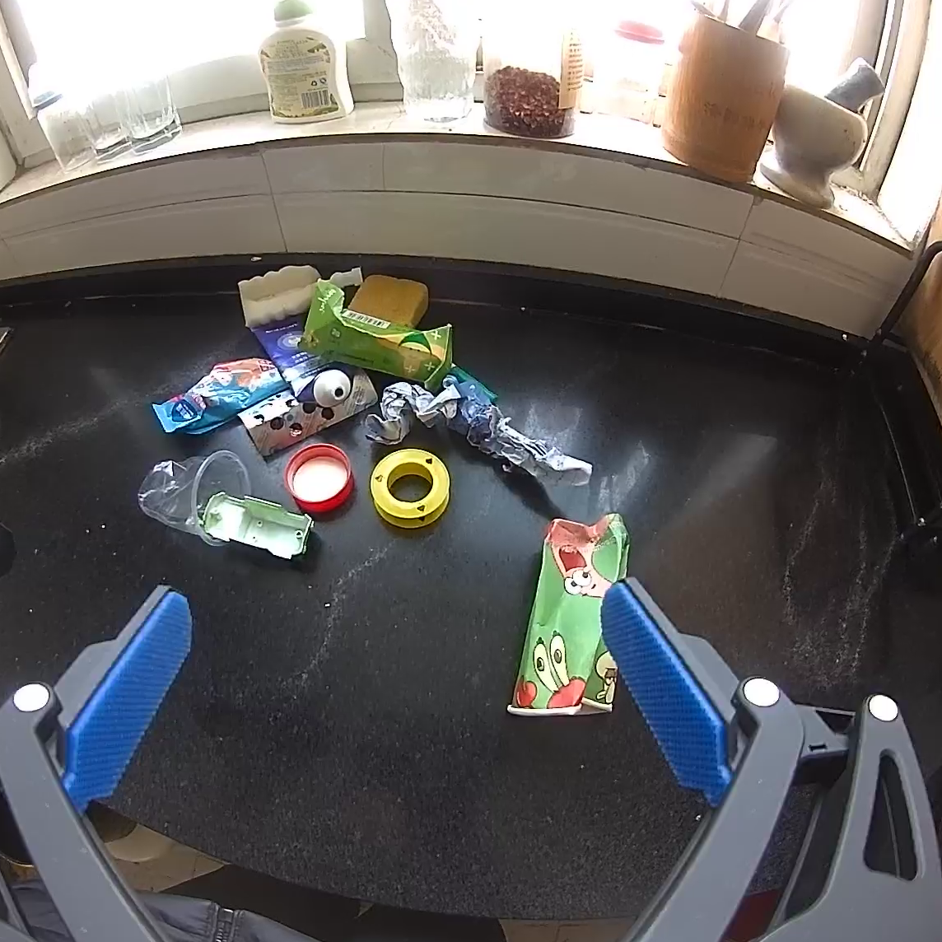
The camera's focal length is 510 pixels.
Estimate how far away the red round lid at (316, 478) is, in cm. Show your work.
Physical size ≈ 5.0 cm
Opposite edges: (292, 495), (346, 459)
Apparent size = √((346 − 292)² + (495 − 459)²) = 65 px
Depth = focal length × physical size ÷ apparent size = 510 × 5.0 ÷ 65 = 39.2 cm
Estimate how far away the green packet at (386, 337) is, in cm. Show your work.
Physical size ≈ 12.1 cm
Opposite edges: (308, 313), (451, 358)
Apparent size = √((451 − 308)² + (358 − 313)²) = 150 px
Depth = focal length × physical size ÷ apparent size = 510 × 12.1 ÷ 150 = 41.1 cm
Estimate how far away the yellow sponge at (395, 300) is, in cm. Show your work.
Physical size ≈ 6.8 cm
Opposite edges: (357, 290), (427, 308)
Apparent size = √((427 − 357)² + (308 − 290)²) = 72 px
Depth = focal length × physical size ÷ apparent size = 510 × 6.8 ÷ 72 = 48.2 cm
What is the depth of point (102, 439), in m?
0.431
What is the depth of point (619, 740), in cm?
26.7
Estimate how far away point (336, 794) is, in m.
0.265
